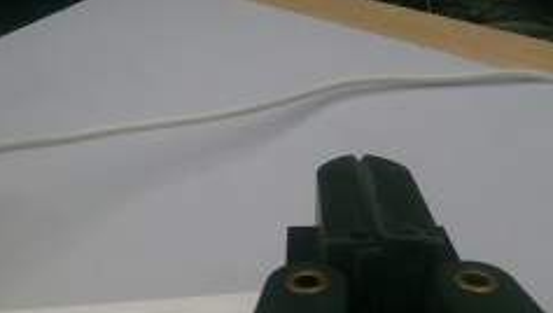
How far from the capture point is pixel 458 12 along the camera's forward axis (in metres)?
1.992

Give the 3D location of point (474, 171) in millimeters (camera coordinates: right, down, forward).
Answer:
(123, 9, 307)

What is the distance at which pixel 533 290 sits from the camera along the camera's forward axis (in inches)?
9.38

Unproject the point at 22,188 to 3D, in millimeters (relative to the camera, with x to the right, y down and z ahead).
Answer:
(-174, 22, 356)

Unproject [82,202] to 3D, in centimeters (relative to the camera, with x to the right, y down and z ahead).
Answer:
(-12.5, 3.0, 33.6)

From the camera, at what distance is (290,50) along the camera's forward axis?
46.0 cm

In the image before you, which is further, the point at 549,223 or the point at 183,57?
the point at 183,57

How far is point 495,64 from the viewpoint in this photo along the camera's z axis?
1.368 ft

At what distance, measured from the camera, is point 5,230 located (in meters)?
0.325

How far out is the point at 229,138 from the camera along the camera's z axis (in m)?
0.367

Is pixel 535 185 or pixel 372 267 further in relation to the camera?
pixel 535 185

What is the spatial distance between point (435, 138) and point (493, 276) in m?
0.279

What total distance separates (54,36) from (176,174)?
30.7 cm

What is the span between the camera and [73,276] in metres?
0.288

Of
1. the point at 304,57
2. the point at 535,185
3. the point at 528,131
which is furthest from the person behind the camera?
the point at 304,57

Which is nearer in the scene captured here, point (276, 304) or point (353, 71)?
point (276, 304)

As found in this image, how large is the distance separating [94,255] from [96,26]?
34.3 cm

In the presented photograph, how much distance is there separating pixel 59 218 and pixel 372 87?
241mm

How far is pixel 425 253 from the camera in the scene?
0.074 metres

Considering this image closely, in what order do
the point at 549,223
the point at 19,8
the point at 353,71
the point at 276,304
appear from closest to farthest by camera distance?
the point at 276,304
the point at 549,223
the point at 353,71
the point at 19,8

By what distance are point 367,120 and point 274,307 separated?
0.309m

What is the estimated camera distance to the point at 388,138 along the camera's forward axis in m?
0.343

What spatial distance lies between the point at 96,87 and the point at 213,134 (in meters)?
0.143
